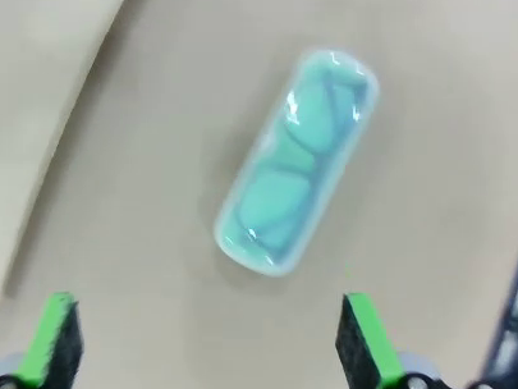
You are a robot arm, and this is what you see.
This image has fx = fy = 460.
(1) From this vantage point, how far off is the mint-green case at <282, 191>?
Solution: Its depth is about 30.7 cm.
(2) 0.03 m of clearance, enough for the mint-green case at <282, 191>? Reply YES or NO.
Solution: NO
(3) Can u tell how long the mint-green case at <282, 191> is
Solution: It's about 16.5 cm long.
